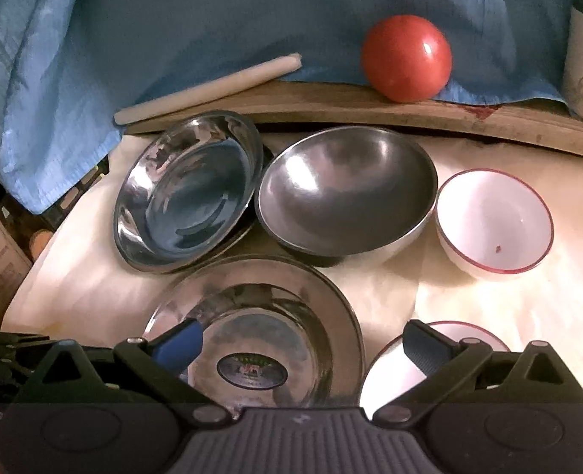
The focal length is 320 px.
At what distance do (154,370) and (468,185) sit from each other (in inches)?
8.53

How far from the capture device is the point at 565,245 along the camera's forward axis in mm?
171

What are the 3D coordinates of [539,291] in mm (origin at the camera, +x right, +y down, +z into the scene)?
(165, 36, 158)

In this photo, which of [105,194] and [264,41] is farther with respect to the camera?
[105,194]

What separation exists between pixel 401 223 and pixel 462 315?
6.9 centimetres

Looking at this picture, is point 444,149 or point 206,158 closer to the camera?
point 444,149

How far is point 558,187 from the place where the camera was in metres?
0.19

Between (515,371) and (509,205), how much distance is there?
16.8 centimetres

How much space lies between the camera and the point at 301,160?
0.23 metres

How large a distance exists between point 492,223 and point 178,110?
12.51 inches

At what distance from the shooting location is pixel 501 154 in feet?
0.73

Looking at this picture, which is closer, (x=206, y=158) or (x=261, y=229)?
(x=261, y=229)

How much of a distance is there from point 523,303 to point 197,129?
0.999 feet

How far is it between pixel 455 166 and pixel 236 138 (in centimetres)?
19.0

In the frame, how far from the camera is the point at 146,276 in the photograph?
24.7cm

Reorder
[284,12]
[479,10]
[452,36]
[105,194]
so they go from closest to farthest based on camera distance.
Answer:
[479,10]
[452,36]
[284,12]
[105,194]

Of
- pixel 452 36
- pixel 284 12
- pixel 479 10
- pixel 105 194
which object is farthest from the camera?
pixel 105 194

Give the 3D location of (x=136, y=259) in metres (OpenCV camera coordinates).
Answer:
(-0.126, 0.018, 0.230)

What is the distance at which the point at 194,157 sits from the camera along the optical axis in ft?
0.95

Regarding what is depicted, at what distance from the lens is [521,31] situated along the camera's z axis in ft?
0.54

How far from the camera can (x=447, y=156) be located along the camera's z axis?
9.46 inches

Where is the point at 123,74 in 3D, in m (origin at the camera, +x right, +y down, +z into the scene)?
(-0.193, -0.185, 0.284)

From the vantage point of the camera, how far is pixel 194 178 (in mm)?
284
